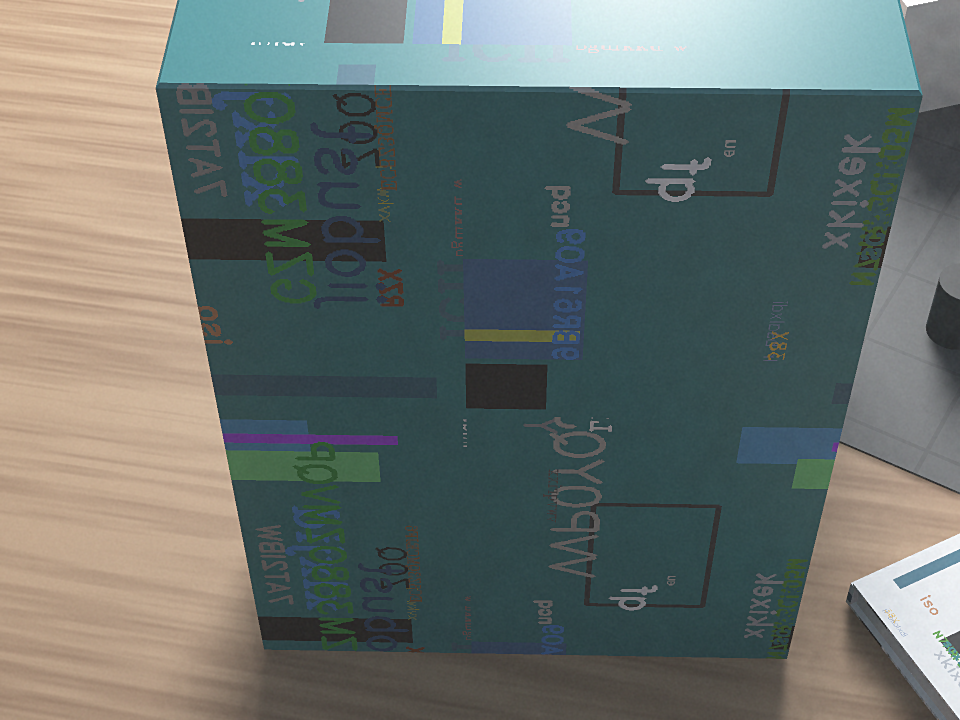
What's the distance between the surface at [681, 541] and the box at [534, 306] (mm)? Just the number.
99
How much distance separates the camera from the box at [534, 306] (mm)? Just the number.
380
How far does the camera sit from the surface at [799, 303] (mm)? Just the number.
377
